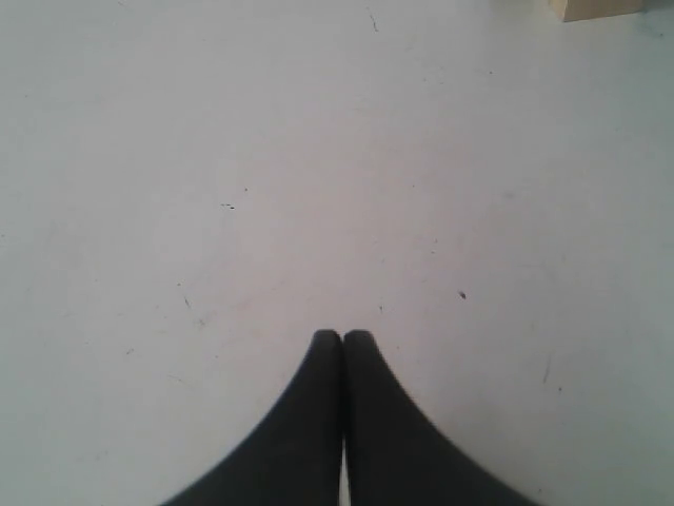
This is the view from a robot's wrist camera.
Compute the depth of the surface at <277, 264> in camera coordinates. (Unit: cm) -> 27.8cm
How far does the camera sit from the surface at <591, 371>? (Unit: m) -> 0.220m
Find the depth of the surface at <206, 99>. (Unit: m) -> 0.398m
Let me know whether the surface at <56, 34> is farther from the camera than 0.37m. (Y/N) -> Y
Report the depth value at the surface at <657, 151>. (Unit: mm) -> 312mm
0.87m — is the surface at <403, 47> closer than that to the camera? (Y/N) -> Y
